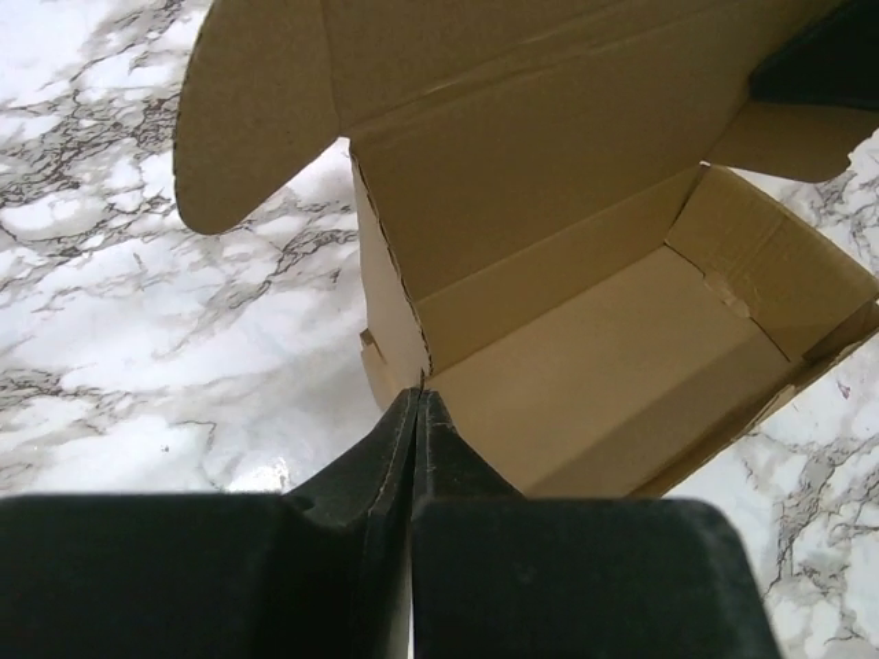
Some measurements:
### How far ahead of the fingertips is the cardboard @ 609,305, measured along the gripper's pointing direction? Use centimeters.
10 centimeters

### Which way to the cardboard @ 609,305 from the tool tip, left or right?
Right

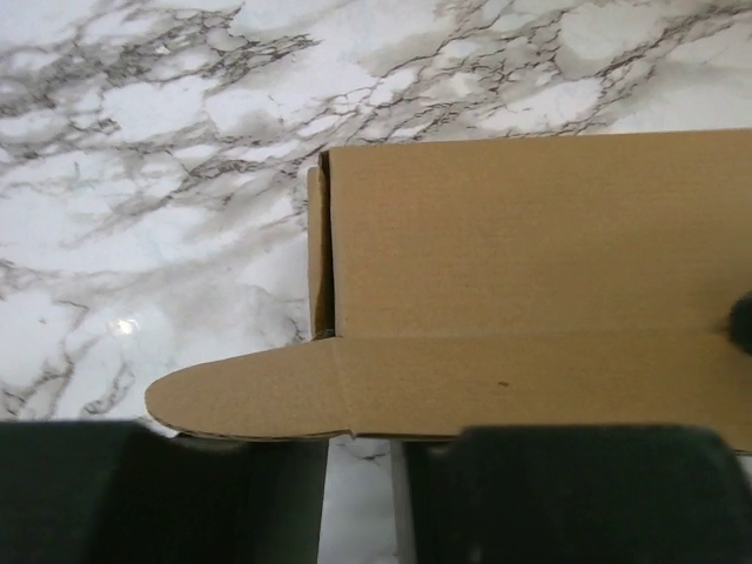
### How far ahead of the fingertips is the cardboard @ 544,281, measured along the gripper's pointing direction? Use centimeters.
1 centimeter

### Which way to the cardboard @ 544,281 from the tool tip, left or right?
Right

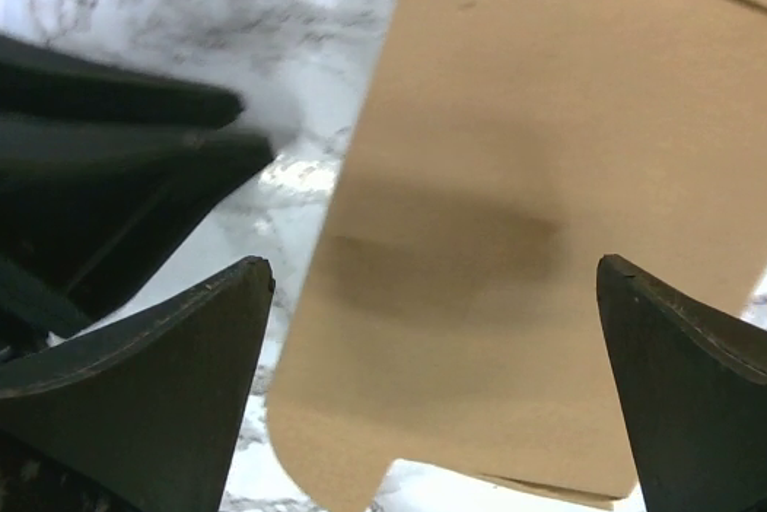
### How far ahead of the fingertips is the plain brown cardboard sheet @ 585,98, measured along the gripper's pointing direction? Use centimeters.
4 centimeters

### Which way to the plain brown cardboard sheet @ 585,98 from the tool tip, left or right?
Right

